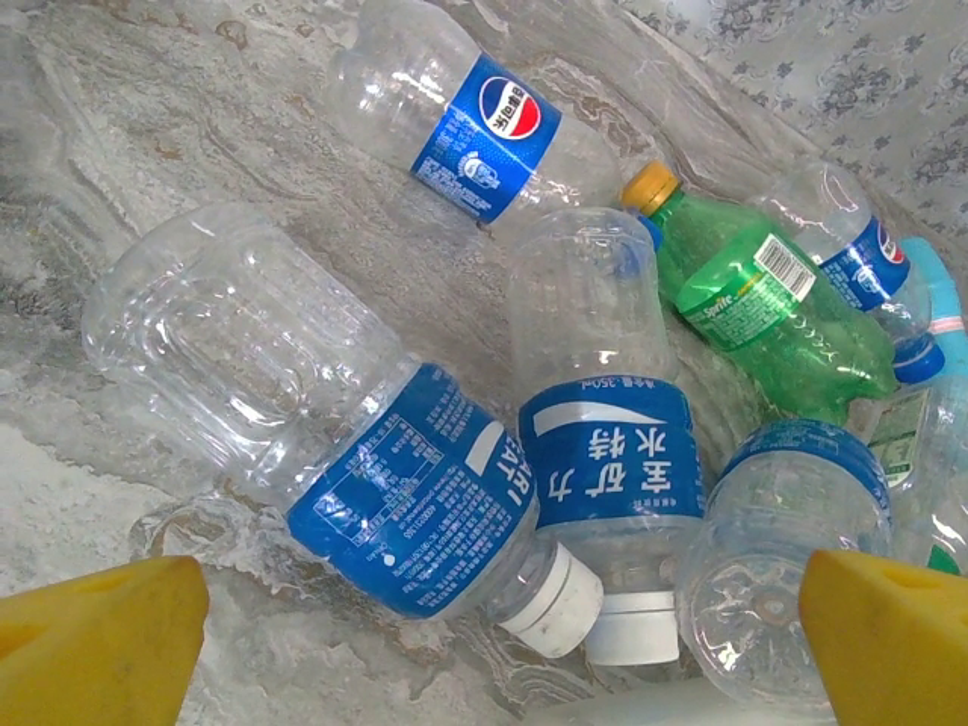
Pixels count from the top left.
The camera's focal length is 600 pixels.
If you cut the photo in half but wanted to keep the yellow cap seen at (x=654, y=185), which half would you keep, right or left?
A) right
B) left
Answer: A)
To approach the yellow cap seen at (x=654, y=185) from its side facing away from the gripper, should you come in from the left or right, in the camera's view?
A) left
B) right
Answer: B)
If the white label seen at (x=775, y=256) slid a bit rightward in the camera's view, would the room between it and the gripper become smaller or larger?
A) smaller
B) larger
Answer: B)
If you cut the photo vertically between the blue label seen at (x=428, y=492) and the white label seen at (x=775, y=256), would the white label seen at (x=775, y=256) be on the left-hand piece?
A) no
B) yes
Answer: A)
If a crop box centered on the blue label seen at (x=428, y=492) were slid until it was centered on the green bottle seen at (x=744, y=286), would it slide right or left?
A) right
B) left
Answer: A)
